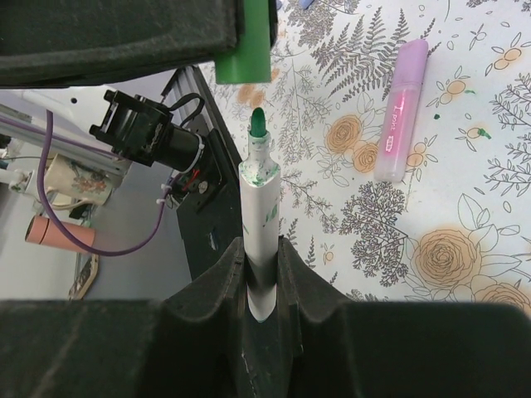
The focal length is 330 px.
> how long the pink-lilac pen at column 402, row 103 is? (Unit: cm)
11.7 cm
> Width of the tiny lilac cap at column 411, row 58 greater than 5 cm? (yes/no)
No
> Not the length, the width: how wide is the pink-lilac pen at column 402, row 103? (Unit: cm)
2.2 cm
